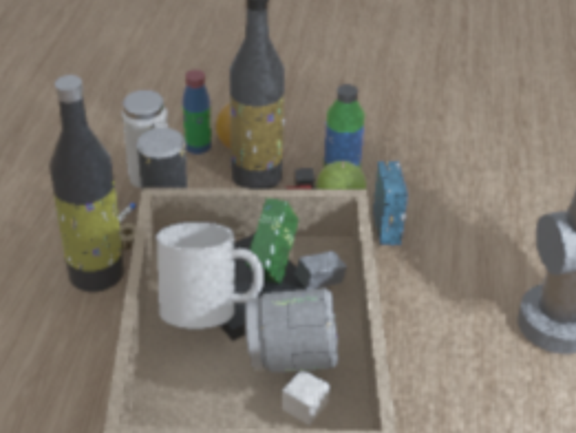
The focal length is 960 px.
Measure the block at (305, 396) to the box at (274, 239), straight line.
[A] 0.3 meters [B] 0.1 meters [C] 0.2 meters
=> C
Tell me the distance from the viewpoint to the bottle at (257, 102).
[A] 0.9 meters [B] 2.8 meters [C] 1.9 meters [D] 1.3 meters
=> D
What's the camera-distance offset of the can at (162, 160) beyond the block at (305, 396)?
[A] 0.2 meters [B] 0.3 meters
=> A
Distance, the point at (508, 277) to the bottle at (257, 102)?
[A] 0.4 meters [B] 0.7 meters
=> A
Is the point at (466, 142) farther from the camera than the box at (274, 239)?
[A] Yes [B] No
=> A
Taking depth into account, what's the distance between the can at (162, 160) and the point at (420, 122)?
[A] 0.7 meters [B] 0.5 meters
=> B
